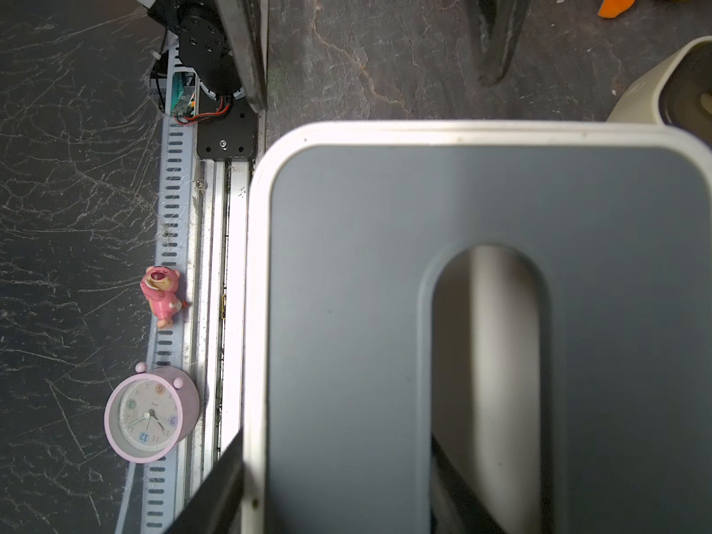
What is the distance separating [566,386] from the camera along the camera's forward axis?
0.079 meters

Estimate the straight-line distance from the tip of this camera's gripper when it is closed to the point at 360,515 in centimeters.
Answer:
2.2

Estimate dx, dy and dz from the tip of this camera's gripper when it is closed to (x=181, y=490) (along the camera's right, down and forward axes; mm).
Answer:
(-192, 185, 231)

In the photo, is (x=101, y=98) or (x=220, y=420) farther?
(x=101, y=98)

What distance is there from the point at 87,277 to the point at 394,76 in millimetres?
441

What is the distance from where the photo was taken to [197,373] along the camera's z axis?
13.25 inches

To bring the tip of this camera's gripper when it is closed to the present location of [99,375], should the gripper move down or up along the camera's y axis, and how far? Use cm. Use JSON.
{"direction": "down", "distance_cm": 6.7}

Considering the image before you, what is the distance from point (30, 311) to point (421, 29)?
580mm

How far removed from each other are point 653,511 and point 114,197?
0.478m

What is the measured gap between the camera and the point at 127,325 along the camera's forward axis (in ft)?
1.106

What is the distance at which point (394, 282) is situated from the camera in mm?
78

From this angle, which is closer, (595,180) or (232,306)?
(595,180)

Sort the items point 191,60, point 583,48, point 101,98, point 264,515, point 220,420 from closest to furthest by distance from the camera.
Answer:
1. point 264,515
2. point 191,60
3. point 220,420
4. point 101,98
5. point 583,48

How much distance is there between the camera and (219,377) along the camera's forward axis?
34.2 cm

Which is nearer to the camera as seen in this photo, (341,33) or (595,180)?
(595,180)

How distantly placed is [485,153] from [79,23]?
0.554 metres

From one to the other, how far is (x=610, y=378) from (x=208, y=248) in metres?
0.366

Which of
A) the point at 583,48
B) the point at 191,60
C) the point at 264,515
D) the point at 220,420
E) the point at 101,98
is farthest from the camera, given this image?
the point at 583,48

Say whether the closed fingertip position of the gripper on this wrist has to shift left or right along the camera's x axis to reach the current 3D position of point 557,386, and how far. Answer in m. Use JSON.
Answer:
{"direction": "right", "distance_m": 0.056}

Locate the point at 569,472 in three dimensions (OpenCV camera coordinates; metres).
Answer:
(0.053, 0.048, 0.078)

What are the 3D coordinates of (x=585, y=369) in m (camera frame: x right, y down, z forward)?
(0.058, 0.024, 0.079)

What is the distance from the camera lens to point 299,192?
79 mm

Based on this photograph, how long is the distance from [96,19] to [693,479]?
617 mm

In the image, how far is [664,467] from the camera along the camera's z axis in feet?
0.262

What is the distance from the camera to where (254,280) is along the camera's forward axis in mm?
77

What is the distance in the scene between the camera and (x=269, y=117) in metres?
0.370

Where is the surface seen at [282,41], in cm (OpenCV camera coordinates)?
(-9.5, -27.0, 38.0)
